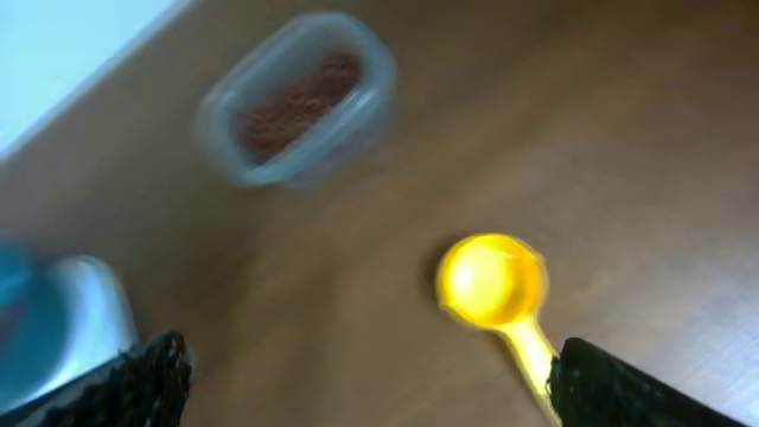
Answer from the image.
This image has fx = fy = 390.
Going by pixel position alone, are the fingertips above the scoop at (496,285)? no
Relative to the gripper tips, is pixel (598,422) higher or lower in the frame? lower
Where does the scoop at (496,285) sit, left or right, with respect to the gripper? right
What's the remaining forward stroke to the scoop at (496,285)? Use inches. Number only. 6.8
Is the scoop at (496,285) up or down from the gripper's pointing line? down
